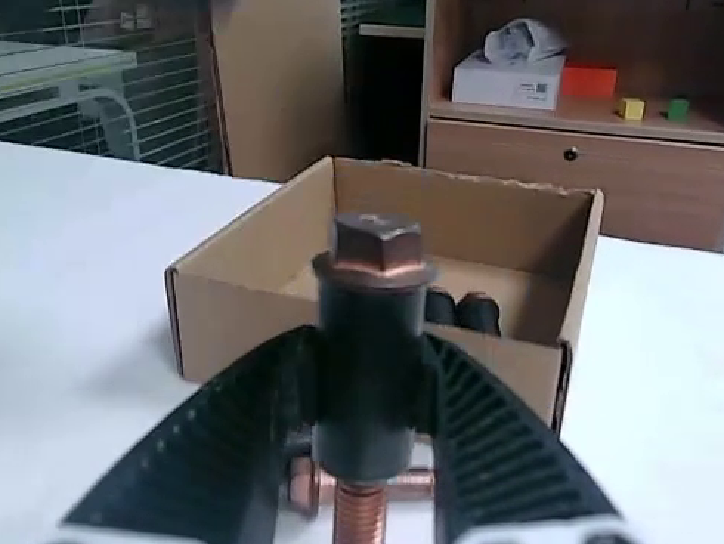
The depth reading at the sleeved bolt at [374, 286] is 11.7 cm.
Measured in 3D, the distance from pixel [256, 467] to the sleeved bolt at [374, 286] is 3.7 cm.
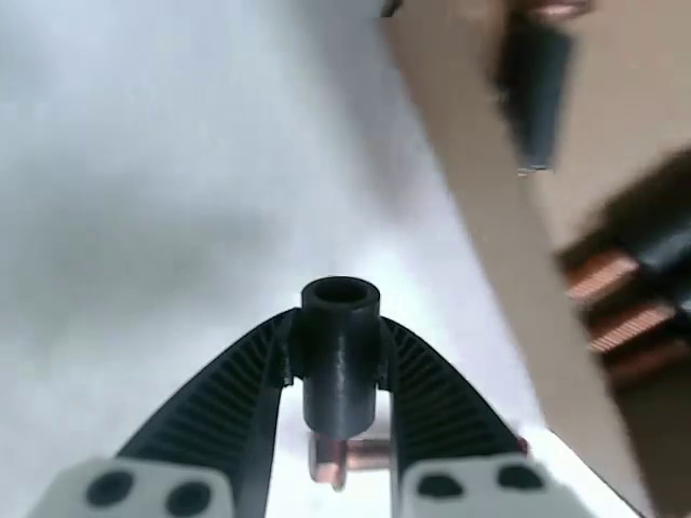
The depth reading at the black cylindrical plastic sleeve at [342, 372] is 12.5 cm.
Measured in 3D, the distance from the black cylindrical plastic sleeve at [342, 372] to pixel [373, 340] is 1.1 cm.
